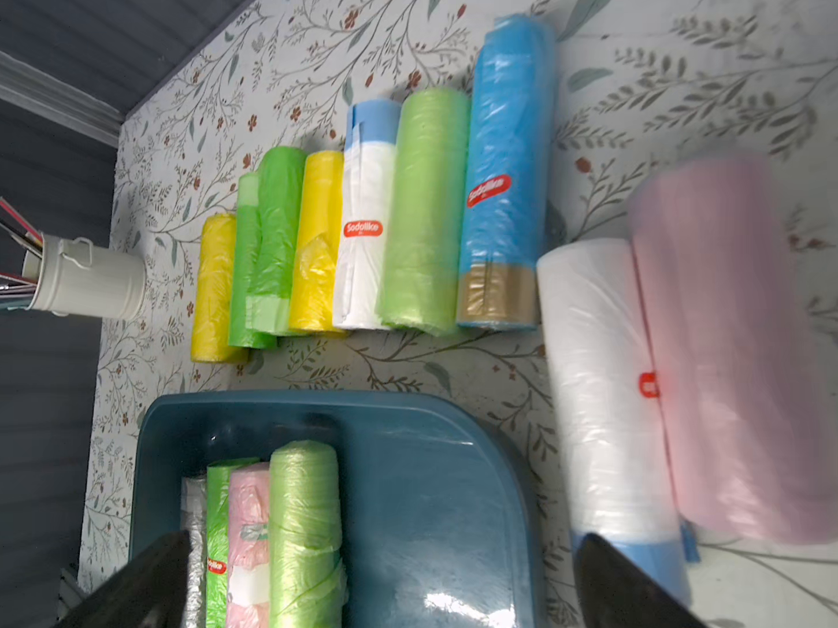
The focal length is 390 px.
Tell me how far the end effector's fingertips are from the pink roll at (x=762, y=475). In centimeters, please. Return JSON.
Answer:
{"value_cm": 12.9}
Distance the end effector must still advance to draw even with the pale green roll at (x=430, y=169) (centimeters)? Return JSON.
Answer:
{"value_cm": 17.9}
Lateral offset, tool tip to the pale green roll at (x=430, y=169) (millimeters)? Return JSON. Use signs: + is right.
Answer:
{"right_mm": 24}
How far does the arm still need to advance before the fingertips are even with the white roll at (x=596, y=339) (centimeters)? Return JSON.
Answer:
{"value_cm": 8.9}
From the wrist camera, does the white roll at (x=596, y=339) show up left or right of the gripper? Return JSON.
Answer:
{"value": "right"}
